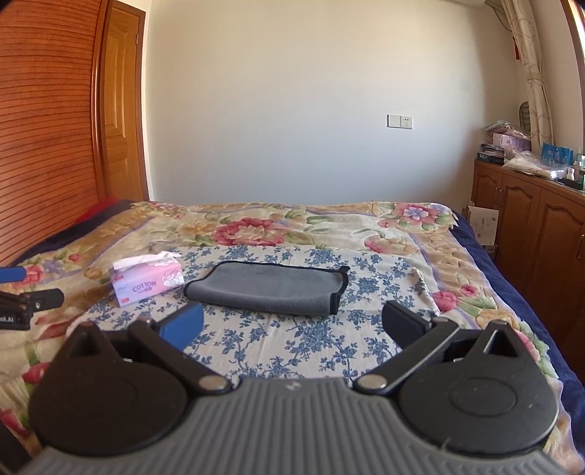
Q1. Of the point at [387, 274] and the point at [164, 192], which one is farther from the camera?
A1. the point at [164, 192]

Q2. Of the point at [508, 219] and the point at [180, 38], which one is farther from the camera?
A2. the point at [180, 38]

Q3. Of the point at [166, 200] and the point at [443, 101], which one is farther from the camera?
A3. the point at [166, 200]

Q4. Please report the distance between the lens and the point at [95, 346].
A4. roughly 0.06 metres

Q5. For the log: distance between the point at [443, 101] and the point at [164, 192]?
A5. roughly 2.20 metres

